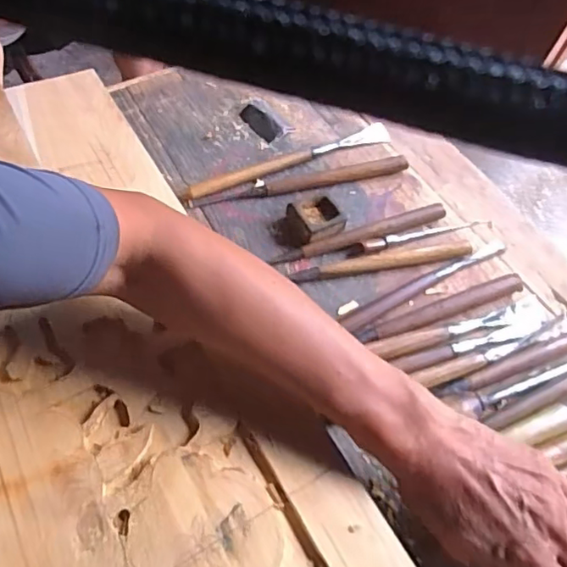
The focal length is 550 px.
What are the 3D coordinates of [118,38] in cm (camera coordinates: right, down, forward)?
(-32.4, -48.1, 98.5)

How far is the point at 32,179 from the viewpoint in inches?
12.03

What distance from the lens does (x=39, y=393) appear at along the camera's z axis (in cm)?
42.8

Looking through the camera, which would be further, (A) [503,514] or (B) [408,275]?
(B) [408,275]

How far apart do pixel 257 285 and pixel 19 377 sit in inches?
8.17

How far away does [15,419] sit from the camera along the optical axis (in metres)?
0.416

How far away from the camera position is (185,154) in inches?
25.46

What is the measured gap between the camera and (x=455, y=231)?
0.631 meters

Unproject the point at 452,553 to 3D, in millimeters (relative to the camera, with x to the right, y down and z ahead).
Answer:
(108, 178, 442)

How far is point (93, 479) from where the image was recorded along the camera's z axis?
40.7 centimetres

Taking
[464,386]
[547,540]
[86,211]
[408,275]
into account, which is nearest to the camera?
[86,211]

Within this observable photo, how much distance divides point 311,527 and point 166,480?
4.07 inches

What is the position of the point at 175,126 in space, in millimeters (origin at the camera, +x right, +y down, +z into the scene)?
(-139, -200, 666)

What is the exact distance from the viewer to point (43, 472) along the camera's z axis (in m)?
0.403

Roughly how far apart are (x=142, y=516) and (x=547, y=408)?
349 millimetres

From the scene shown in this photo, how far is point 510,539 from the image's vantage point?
0.414 metres

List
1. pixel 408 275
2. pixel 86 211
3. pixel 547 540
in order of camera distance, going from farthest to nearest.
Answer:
pixel 408 275
pixel 547 540
pixel 86 211

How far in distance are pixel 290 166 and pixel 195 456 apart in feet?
1.165

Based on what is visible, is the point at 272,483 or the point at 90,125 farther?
the point at 90,125

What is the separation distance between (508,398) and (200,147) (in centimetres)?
40.6

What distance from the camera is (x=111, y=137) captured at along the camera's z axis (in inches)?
22.45

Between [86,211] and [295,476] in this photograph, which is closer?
[86,211]

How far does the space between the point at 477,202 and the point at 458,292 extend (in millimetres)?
126
